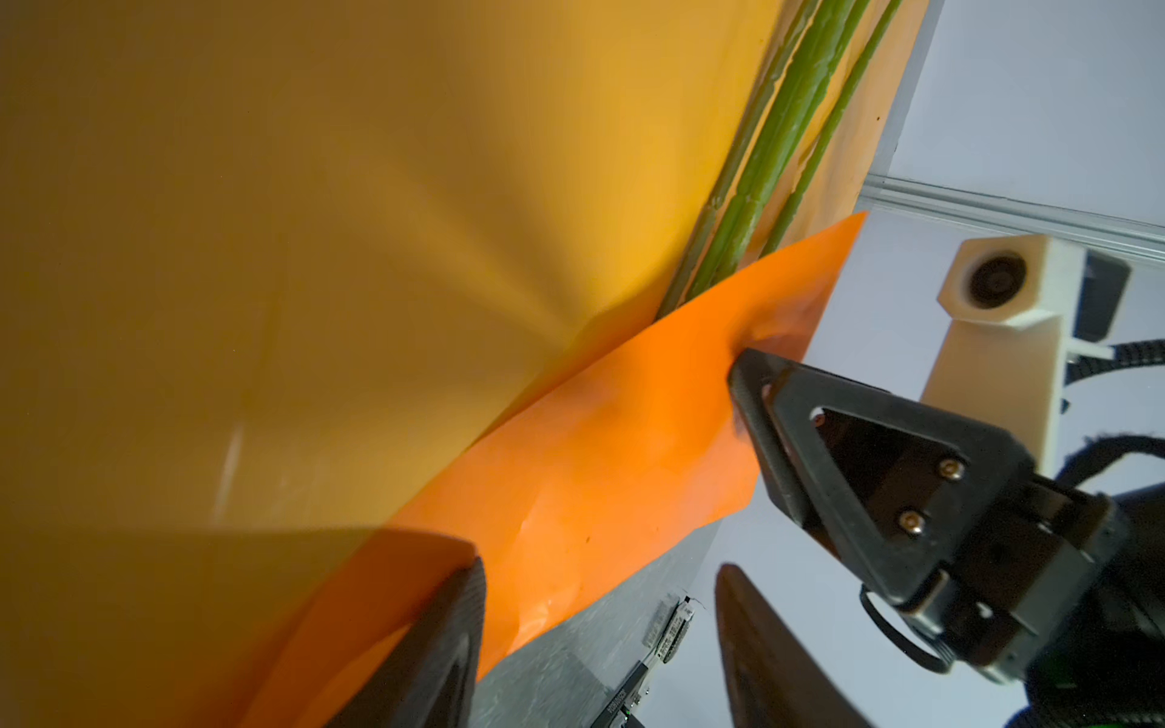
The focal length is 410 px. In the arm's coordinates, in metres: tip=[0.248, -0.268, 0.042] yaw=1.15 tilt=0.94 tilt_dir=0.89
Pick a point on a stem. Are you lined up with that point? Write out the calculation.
Stem: pixel (705, 223)
Spot straight below the gripper: (508, 531)
Gap right in the picture ≈ 0.088 m
Gap up in the picture ≈ 0.049 m
Picture right, in the arm's axes = (cos(yaw), sin(yaw)) = (cos(1.15), sin(1.15)) = (0.408, 0.913)
Picture up, in the arm's axes = (-sin(yaw), cos(yaw)) = (-0.913, 0.408)
Move = gap right × picture right + gap up × picture up = 0.088 × (0.408, 0.913) + 0.049 × (-0.913, 0.408) = (-0.009, 0.100) m
Goal = tip + move = (0.248, -0.268) + (-0.009, 0.100) = (0.239, -0.168) m
Distance to move = √((-0.009)² + 0.100²) = 0.100 m
Lined up (within 0.02 m)? 0.100 ≥ 0.02, so no
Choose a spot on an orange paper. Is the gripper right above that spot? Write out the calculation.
Orange paper: pixel (621, 463)
Spot straight below the gripper: (508, 531)
Gap right in the picture ≈ 0.042 m
Gap up in the picture ≈ -0.013 m, after correcting for the viewing angle (in raw pixels, the point is above the landing spot)
Picture right, in the arm's axes = (cos(yaw), sin(yaw)) = (cos(1.15), sin(1.15)) = (0.408, 0.913)
Picture up, in the arm's axes = (-sin(yaw), cos(yaw)) = (-0.913, 0.408)
Move = gap right × picture right + gap up × picture up = 0.042 × (0.408, 0.913) + (-0.013) × (-0.913, 0.408) = (0.029, 0.033) m
Goal = tip + move = (0.248, -0.268) + (0.029, 0.033) = (0.277, -0.235) m
Distance to move = √(0.029² + 0.033²) = 0.044 m
Lined up (within 0.02 m)? 0.044 ≥ 0.02, so no
